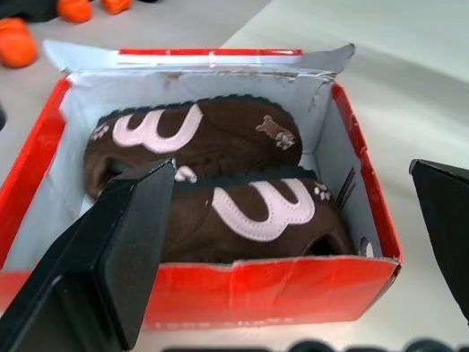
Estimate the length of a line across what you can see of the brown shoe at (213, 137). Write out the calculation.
Real size: about 14.9 cm
Edges: (84, 157), (295, 125)
Size in pixels = sqrt((295 - 84)^2 + (157 - 125)^2) = 213 px
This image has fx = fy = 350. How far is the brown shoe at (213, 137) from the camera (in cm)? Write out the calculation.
Depth = focal length * real size / size in pixels = 350 * 14.9 / 213 = 24.5 cm
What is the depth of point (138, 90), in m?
0.261
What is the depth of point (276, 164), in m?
0.256
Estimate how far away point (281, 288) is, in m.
0.179
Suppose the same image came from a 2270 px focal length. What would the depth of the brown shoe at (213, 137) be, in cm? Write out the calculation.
Depth = focal length * real size / size in pixels = 2270 * 14.9 / 213 = 158.8 cm
